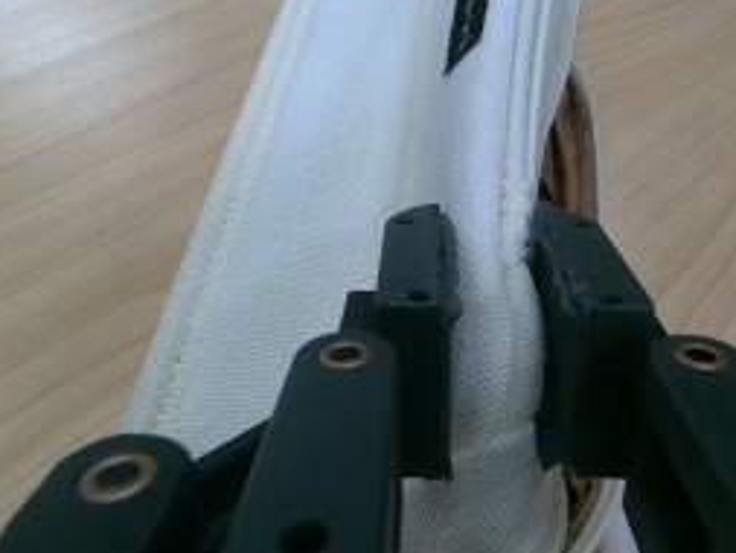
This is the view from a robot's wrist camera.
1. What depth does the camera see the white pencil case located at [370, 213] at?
19.3 centimeters from the camera.
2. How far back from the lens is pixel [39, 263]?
About 18.9 centimeters.
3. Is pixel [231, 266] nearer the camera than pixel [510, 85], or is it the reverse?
That's pixel [510, 85].
